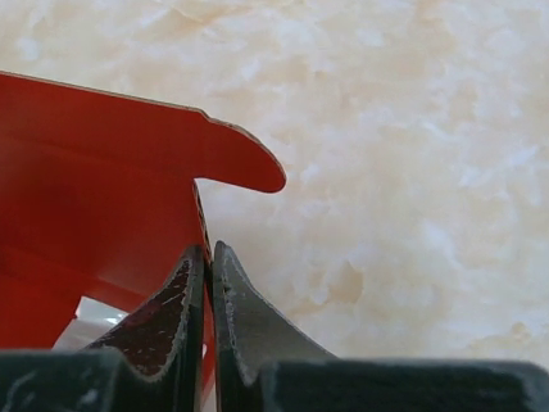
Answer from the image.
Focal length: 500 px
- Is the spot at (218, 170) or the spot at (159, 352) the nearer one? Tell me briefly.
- I'd say the spot at (159, 352).
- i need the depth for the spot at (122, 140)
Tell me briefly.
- It's roughly 13.3 centimetres from the lens.
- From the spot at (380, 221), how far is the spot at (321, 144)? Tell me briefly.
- The distance is about 5.5 centimetres.
